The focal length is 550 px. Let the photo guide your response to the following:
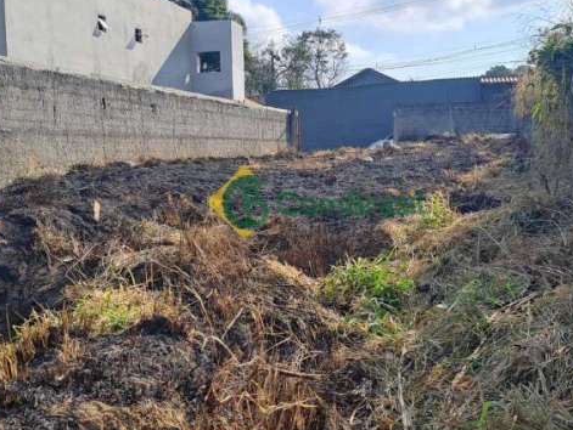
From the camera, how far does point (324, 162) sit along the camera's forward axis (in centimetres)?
1375

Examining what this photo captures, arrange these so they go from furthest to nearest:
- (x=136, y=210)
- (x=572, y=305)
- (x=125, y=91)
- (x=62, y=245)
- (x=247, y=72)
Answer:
(x=247, y=72)
(x=125, y=91)
(x=136, y=210)
(x=62, y=245)
(x=572, y=305)

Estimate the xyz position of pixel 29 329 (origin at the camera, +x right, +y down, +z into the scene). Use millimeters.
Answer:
(-1356, 608, 2989)

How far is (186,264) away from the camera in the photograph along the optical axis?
373cm

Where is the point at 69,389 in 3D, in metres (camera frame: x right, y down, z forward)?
(-0.88, 0.71, 2.31)

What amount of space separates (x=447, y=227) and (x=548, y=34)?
6.33 feet

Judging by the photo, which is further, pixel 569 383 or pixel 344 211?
pixel 344 211

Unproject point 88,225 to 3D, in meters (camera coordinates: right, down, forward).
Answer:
(-1.76, 0.09, 4.97)

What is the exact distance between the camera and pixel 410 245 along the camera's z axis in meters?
4.58

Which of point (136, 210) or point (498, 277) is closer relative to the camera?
point (498, 277)

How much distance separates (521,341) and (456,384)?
381mm

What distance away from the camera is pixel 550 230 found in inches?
154

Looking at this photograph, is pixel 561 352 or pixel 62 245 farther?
pixel 62 245

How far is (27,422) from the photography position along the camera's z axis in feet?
6.80

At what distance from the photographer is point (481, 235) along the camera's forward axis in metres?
4.19

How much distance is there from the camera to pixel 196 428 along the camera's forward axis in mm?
2139

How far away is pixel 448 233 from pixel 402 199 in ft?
8.31

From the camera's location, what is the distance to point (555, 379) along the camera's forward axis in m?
2.18

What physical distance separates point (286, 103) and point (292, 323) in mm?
24947

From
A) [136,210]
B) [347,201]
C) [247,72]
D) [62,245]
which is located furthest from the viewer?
[247,72]

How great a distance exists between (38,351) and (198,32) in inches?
825

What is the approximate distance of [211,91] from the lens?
72.7ft

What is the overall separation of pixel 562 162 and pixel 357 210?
2.42 metres
